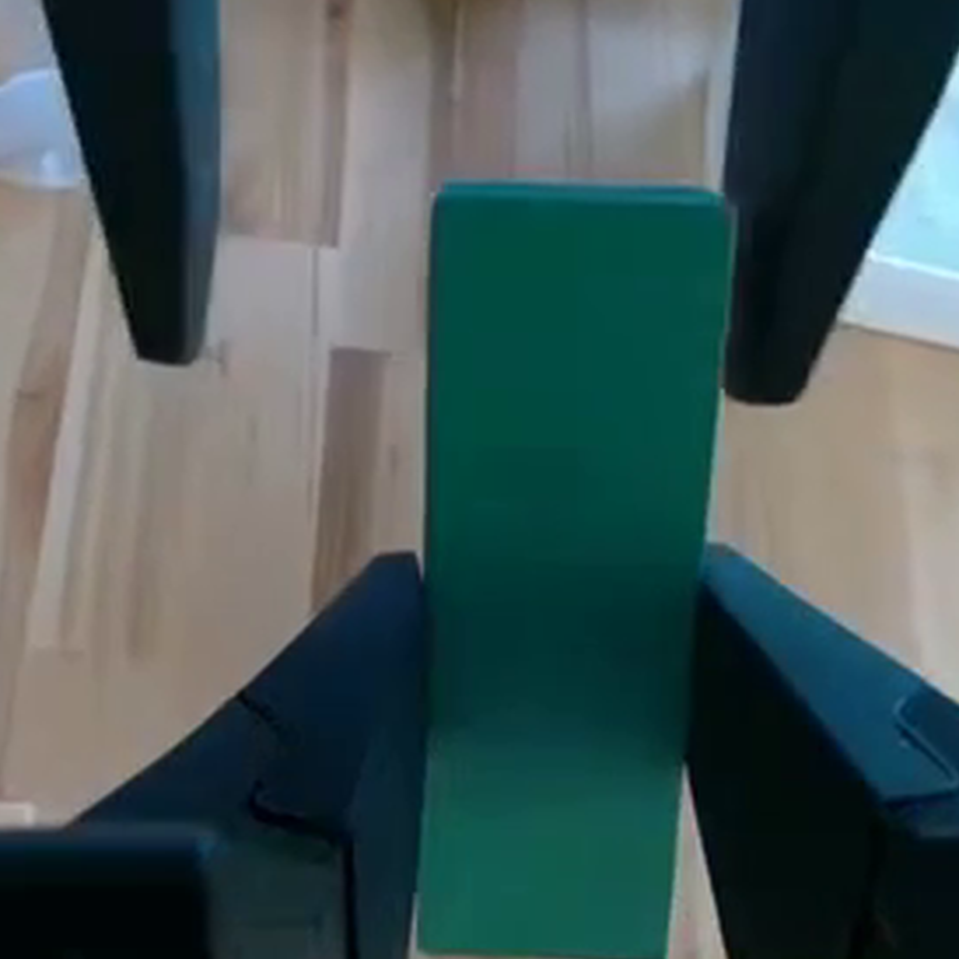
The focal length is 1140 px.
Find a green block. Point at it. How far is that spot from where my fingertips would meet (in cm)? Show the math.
Where the fingertips would meet: pixel (551, 598), depth ≈ 10.9 cm
Green block: pixel (575, 267), depth ≈ 9.1 cm
Ahead = object depth − fingertip depth = 9.1 − 10.9 = -1.8 cm
Right of the fingertips ≈ 0.0 cm
Down from the fingertips ≈ -2.9 cm
Total distance = √(ahead² + right² + down²) = √((-1.8)² + 0.0² + (-2.9)²) = 3.4 cm
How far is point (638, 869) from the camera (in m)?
0.104
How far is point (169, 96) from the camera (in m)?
0.089
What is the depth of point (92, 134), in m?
0.090
